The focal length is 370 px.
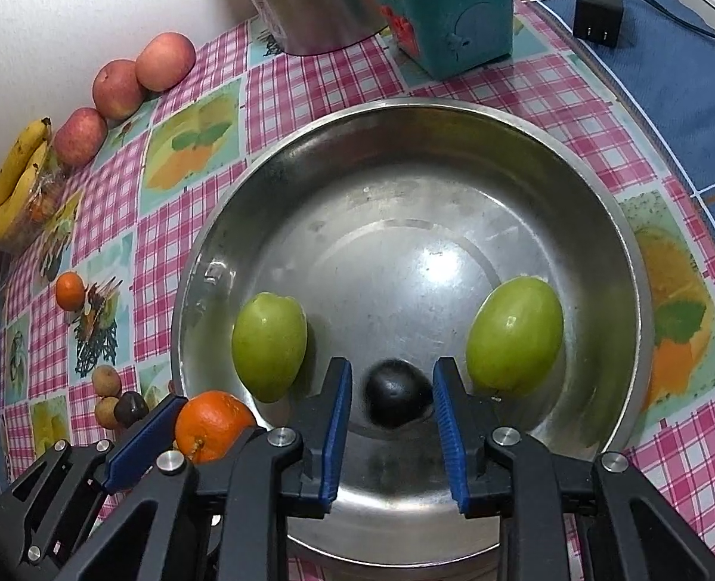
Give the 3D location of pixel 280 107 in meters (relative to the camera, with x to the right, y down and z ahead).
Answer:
(-0.063, -0.142, 0.258)

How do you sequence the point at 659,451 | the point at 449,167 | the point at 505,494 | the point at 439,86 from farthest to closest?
the point at 439,86
the point at 449,167
the point at 659,451
the point at 505,494

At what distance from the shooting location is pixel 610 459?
0.208 feet

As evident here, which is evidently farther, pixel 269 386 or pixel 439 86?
pixel 439 86

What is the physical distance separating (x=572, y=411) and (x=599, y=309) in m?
0.047

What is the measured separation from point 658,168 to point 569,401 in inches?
5.85

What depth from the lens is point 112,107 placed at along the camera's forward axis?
0.334m

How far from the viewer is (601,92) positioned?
178 mm

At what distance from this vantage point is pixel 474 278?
175 mm

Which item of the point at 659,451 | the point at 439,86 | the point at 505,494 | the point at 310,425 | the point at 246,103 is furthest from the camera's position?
the point at 246,103

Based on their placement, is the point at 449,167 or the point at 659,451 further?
the point at 449,167

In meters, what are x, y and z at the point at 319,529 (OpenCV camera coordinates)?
(-0.020, 0.111, 0.143)

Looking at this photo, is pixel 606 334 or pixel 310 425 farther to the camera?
pixel 606 334

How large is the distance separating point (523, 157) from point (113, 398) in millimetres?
308

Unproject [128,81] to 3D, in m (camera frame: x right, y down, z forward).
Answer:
(-0.284, -0.245, 0.324)

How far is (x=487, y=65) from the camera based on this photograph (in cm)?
21.3

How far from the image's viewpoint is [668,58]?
6.47 inches

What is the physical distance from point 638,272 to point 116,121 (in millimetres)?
550

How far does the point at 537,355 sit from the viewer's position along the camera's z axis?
12.4 cm

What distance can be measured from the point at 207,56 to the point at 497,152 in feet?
1.207

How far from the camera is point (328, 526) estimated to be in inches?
5.73

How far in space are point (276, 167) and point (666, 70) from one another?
298 millimetres

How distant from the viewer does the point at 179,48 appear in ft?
1.007
